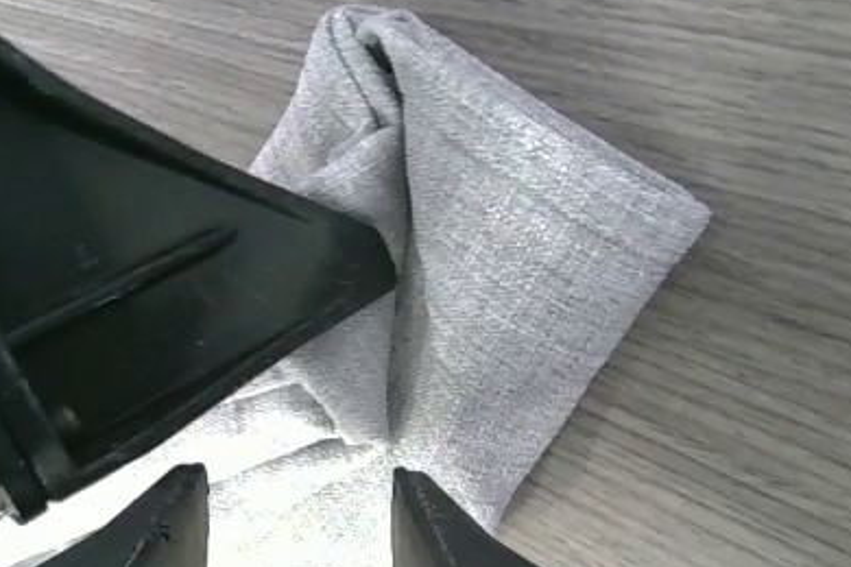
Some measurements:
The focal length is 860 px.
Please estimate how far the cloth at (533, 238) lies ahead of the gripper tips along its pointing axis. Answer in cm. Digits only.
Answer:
3.3
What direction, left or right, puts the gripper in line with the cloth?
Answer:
right
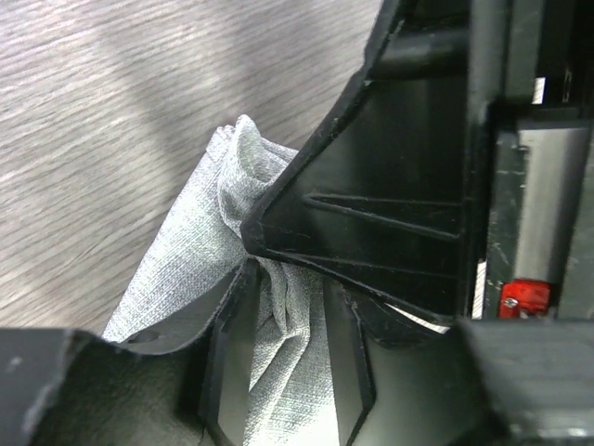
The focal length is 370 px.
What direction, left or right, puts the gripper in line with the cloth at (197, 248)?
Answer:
left
